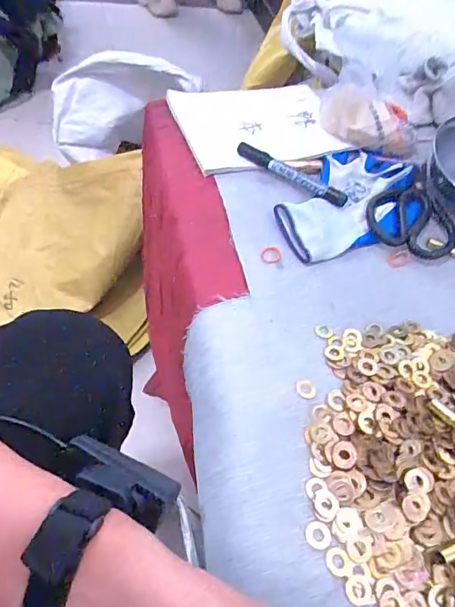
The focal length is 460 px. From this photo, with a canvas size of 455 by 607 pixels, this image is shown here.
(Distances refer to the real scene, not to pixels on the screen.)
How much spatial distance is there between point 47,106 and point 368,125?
0.863 m

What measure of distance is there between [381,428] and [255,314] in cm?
13.6

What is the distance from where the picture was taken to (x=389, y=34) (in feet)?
2.075

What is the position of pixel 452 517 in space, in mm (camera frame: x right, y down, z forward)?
(153, 145, 312)

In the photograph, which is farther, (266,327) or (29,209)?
(29,209)

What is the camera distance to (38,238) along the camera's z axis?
818 mm

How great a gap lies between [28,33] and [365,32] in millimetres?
779

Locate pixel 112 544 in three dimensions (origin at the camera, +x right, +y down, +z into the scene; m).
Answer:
(-0.056, 0.118, 0.226)

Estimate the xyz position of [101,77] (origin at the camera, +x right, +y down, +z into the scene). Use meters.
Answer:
(-0.207, -0.371, 0.756)

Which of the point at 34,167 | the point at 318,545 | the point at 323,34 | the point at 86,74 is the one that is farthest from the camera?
the point at 34,167

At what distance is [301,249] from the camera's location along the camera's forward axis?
445mm

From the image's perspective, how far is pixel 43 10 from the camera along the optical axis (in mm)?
1020

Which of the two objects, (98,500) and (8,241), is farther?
(8,241)

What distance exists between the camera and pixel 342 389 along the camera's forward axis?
36.1 centimetres

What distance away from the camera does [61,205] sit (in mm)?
818

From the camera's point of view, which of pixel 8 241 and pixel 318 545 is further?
pixel 8 241

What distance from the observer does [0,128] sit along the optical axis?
104.1 cm

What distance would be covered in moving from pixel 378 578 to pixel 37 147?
108.9cm

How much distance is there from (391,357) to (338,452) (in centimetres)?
9.9

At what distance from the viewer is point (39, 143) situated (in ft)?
3.482

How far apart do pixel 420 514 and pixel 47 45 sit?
1316 millimetres

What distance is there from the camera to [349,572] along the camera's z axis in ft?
0.954

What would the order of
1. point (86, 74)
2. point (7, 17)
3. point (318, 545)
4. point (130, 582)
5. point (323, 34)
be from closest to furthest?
point (130, 582) → point (318, 545) → point (323, 34) → point (86, 74) → point (7, 17)
